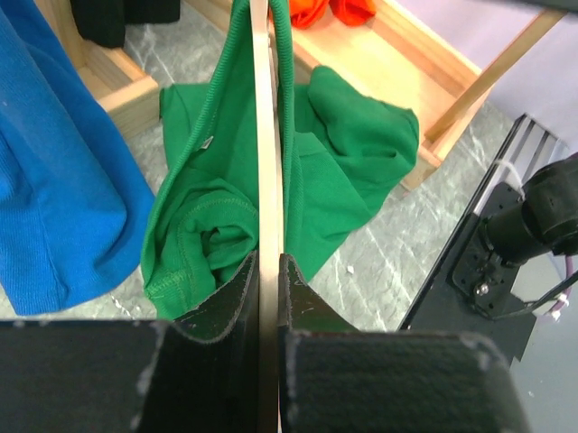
Could you figure out which of the surface at (107, 261) and the surface at (503, 213) is farther away?
Answer:
the surface at (503, 213)
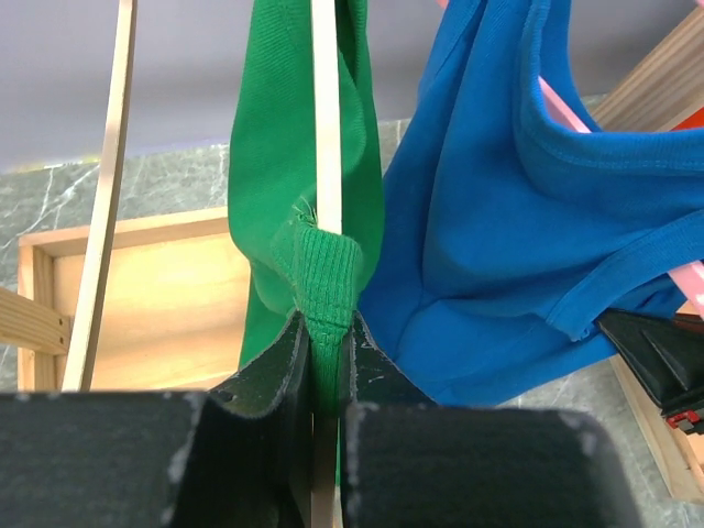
Could you figure out which of the surface at (90, 167) and the surface at (327, 147) is farther away?
Answer:
the surface at (90, 167)
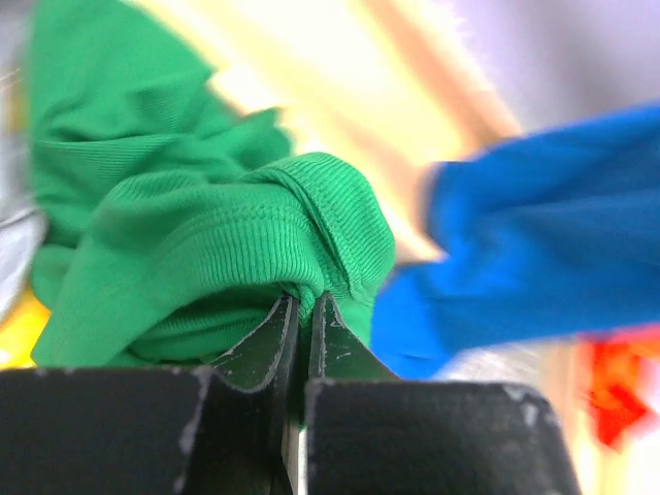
Could you figure out which of the surface at (50, 233) and the surface at (621, 276) is farther away?
Answer:
the surface at (621, 276)
